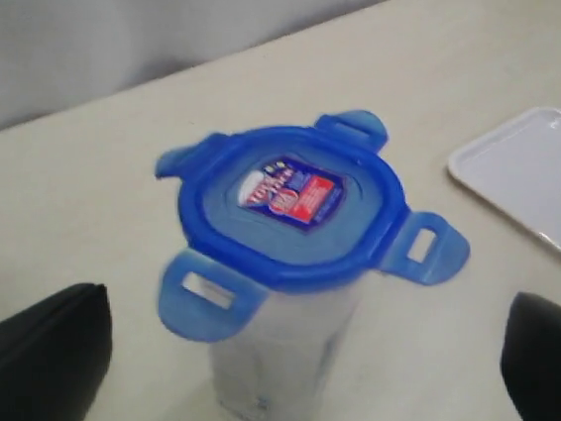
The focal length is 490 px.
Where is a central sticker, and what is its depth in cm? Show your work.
Position in the image: (289, 190)
Edge pixels: (247, 174), (336, 209)
Span in pixels = √((336 - 247)² + (209 - 174)²) = 96 px
Physical span ≈ 3.7 cm
Distance from the camera = focal length × physical span / span in pixels = 490 × 3.7 / 96 = 18.9 cm
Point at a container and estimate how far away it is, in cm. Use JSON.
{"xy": [291, 212], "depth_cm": 17.3}
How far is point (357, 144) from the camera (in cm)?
20.5
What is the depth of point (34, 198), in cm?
40.5
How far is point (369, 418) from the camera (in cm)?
29.3
